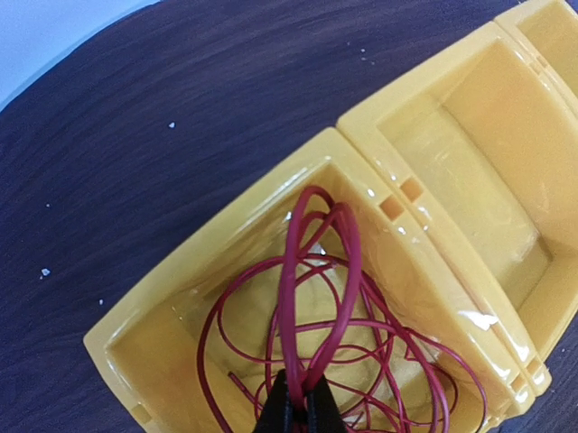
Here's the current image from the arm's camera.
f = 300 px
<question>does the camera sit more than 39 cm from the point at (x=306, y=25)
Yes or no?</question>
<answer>No</answer>
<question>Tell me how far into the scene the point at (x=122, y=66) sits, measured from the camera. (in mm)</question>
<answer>187 mm</answer>
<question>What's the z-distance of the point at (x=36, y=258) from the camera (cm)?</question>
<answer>16.5 cm</answer>
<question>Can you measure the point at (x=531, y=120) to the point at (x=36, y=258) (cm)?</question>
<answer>33.5 cm</answer>
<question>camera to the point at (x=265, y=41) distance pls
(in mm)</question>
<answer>192 mm</answer>
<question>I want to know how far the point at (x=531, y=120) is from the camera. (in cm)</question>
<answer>12.9 cm</answer>
